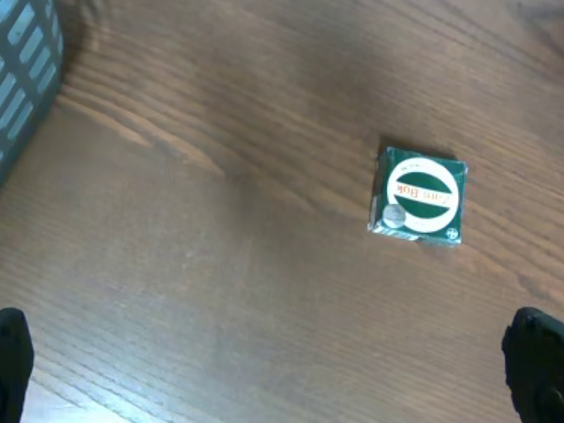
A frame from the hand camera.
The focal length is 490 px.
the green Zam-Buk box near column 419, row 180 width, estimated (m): 0.065
